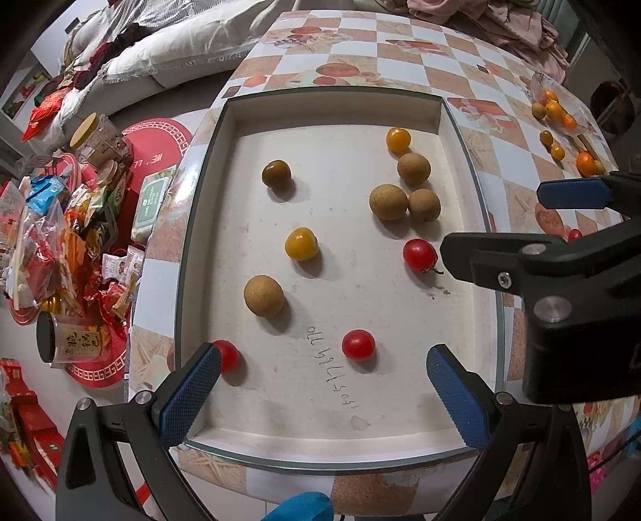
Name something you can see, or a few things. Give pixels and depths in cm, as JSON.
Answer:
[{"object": "shallow white tray", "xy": [448, 120], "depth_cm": 16.9}]

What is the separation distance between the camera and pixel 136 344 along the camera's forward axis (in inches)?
6.59

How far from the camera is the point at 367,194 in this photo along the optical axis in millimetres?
181

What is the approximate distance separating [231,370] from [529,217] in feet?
0.95

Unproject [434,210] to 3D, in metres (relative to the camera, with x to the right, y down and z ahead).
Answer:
(0.078, -0.044, 0.156)

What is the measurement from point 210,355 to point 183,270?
7.2 cm

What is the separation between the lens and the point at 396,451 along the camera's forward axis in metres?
0.12

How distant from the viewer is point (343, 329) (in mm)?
158

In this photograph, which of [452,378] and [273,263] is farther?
[273,263]

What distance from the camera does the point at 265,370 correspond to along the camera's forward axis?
15.5cm

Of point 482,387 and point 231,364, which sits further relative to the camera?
point 231,364

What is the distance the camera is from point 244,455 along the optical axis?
0.384ft

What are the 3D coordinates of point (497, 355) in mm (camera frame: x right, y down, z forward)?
(113, 53, 124)

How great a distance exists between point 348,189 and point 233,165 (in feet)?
0.35

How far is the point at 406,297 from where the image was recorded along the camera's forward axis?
0.16 meters

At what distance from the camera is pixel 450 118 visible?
0.16 meters

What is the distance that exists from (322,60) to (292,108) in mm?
130

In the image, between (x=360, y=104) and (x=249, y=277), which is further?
(x=360, y=104)
